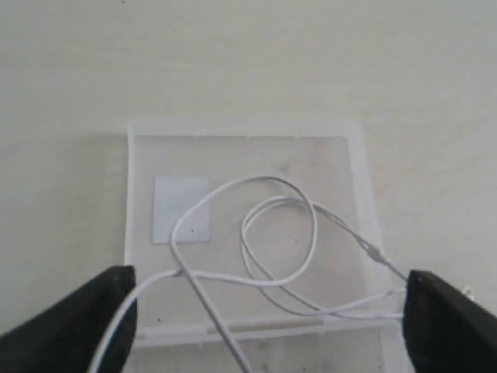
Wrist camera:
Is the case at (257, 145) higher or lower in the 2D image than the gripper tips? Higher.
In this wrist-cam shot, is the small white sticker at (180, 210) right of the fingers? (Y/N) N.
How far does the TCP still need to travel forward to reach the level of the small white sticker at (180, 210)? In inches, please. 3 inches.
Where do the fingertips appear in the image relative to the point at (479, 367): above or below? Above.
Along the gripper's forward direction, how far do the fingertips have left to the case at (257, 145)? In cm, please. 11 centimetres.
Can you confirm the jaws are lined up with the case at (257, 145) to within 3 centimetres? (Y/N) Y.
